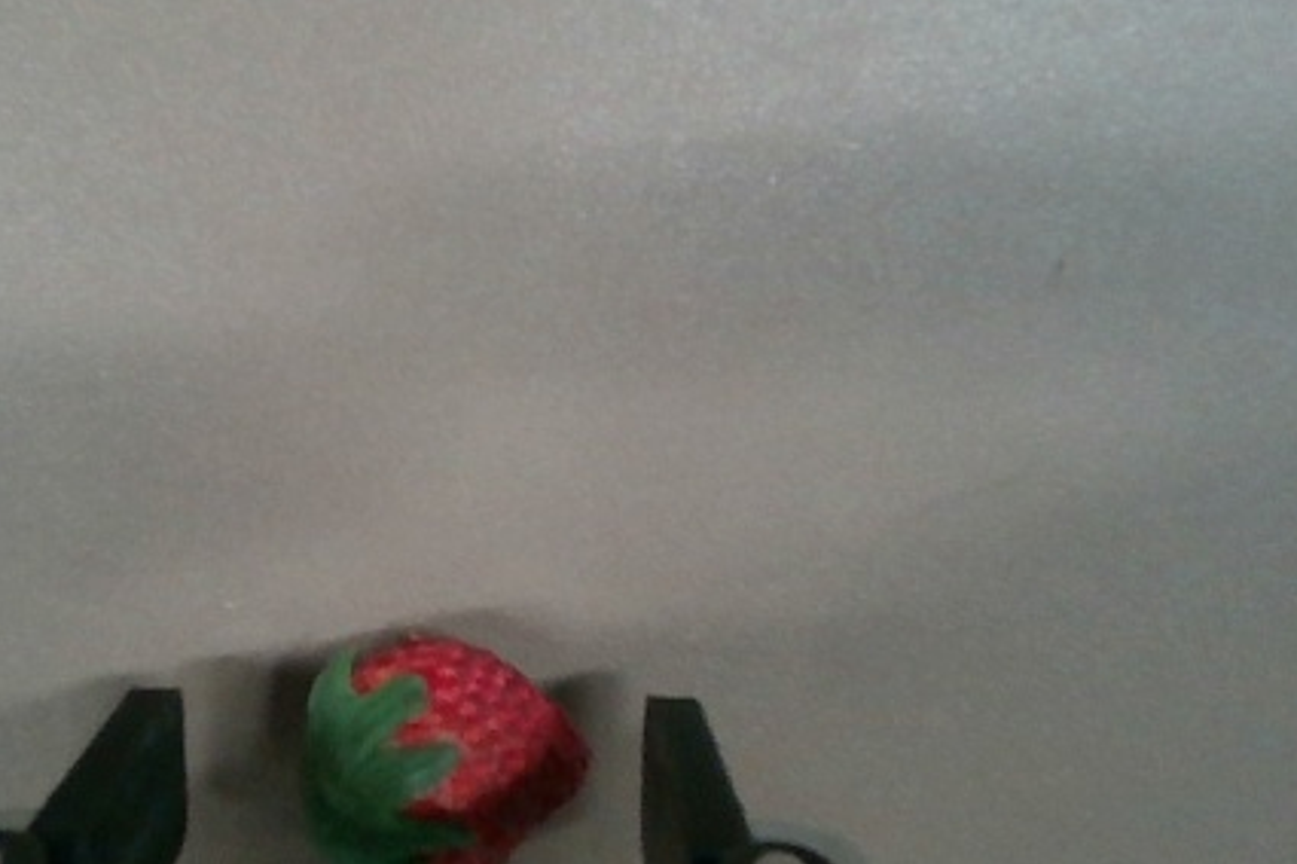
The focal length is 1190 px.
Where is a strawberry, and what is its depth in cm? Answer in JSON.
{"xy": [437, 752], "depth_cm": 13.7}
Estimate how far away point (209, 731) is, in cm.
16.0
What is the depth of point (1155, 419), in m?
0.17
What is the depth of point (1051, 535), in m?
0.17
